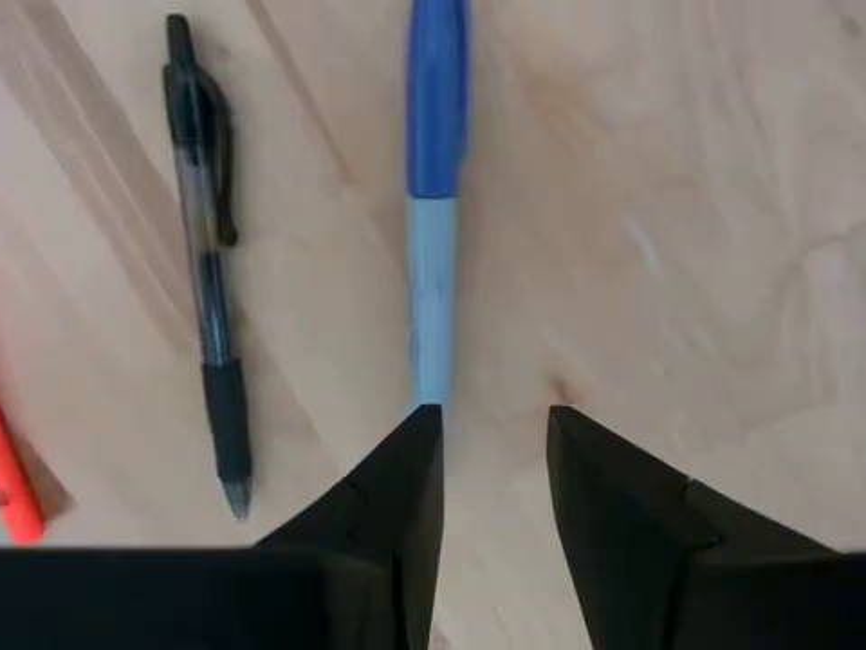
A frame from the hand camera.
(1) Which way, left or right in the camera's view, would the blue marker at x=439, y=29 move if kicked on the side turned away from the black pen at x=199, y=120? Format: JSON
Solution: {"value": "left"}
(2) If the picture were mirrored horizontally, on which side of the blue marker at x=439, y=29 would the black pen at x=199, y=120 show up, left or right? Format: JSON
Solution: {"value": "right"}
